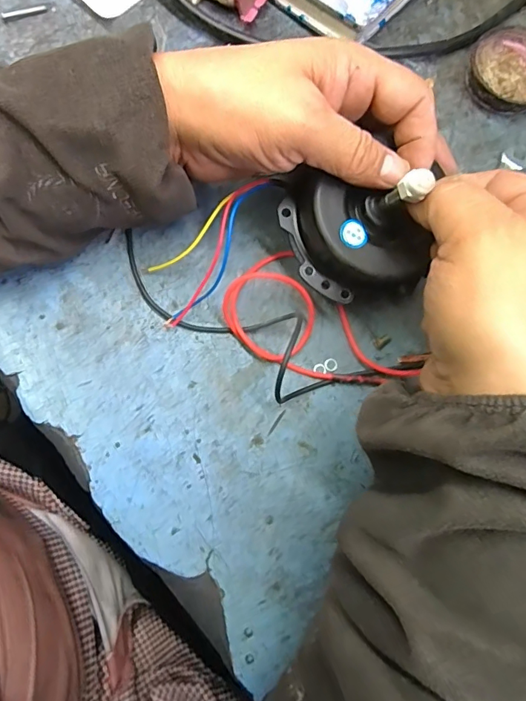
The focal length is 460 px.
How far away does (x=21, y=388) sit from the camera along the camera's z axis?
269 millimetres

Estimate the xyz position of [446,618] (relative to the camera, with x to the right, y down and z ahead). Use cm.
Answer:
(6.2, 9.0, 17.7)

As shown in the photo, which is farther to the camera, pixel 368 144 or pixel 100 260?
pixel 100 260

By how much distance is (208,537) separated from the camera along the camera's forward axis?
271 mm

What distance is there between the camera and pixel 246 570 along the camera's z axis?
272 millimetres

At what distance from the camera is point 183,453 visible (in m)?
0.276

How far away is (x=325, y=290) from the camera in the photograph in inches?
10.55

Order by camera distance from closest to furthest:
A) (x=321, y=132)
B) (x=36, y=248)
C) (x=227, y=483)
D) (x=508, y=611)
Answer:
1. (x=508, y=611)
2. (x=321, y=132)
3. (x=36, y=248)
4. (x=227, y=483)

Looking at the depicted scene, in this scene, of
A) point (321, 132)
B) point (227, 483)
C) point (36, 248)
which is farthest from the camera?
point (227, 483)

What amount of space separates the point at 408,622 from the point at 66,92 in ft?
0.822

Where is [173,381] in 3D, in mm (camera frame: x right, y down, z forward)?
(-56, 17, 280)

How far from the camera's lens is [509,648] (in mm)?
168

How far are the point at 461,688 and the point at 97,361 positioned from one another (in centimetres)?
22.3

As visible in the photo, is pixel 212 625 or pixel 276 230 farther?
pixel 276 230

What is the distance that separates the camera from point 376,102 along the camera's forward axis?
222 millimetres

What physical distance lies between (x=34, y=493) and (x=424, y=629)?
41.3 centimetres

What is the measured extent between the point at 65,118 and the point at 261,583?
0.850 feet

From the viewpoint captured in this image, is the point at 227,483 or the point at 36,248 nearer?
the point at 36,248

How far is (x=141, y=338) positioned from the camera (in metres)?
0.282

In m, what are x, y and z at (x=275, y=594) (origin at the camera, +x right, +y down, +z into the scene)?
(0.005, 0.132, 0.273)

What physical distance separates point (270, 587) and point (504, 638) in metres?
0.134

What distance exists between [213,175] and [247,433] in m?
0.151

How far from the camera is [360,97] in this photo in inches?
8.58
